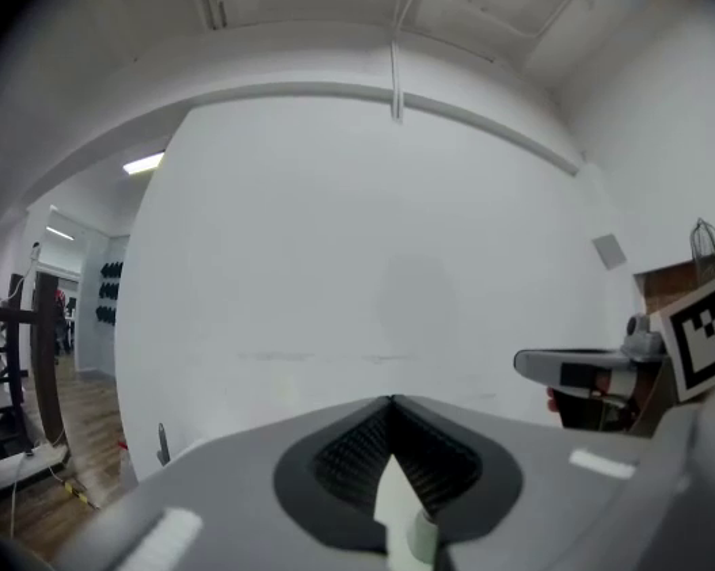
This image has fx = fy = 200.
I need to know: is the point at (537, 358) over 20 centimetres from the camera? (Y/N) N.
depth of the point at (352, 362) 54.1 centimetres.
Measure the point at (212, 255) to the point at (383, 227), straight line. 54.1 centimetres.
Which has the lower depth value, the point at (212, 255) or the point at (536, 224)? The point at (212, 255).
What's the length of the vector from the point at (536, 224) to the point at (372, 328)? 84.5 centimetres.
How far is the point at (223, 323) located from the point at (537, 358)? 68.3 centimetres.
